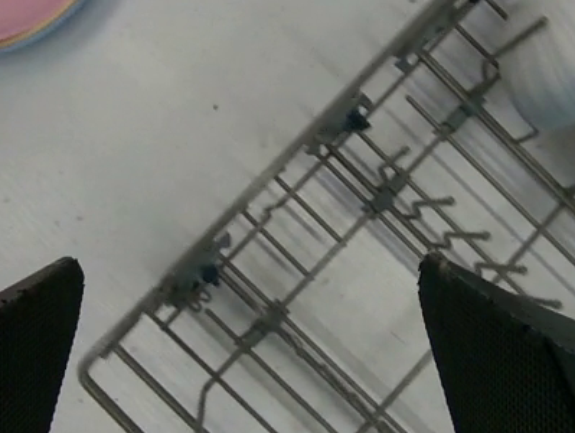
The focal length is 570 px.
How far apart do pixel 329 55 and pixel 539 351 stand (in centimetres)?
32.6

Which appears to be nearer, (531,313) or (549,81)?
(531,313)

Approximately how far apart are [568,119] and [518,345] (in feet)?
0.780

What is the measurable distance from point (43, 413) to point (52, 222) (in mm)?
270

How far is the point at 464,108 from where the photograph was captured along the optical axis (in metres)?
0.377

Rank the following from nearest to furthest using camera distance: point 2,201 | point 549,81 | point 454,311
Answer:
1. point 454,311
2. point 549,81
3. point 2,201

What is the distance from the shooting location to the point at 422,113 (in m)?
0.389

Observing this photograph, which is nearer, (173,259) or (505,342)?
(505,342)

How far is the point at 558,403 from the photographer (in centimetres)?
8.8

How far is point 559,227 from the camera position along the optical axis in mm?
393

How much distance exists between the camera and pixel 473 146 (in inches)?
15.35

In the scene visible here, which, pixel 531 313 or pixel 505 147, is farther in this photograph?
pixel 505 147

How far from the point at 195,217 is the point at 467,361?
27.7 cm

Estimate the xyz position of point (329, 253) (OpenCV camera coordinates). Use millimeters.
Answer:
(28, 24, 387)

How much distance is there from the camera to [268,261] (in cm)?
38.4

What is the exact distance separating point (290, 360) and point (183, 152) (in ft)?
0.512

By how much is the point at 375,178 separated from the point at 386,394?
5.74 inches

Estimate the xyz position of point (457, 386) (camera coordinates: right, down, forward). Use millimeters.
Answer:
(37, 37, 129)

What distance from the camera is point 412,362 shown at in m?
0.393

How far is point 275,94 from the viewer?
1.265 feet

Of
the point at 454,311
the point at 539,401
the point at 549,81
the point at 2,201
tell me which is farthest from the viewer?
the point at 2,201

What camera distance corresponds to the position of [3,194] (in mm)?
365

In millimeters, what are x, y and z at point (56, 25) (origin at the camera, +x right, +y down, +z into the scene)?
(-156, -129, 369)
